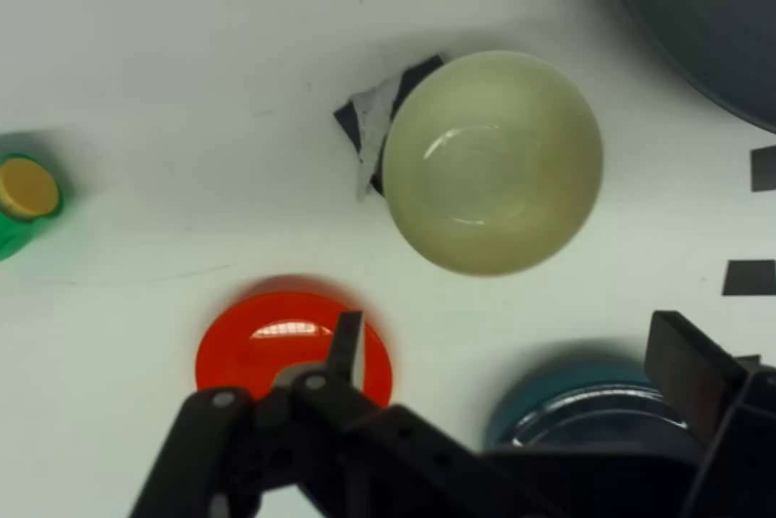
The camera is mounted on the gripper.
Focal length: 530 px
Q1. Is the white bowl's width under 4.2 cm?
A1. no

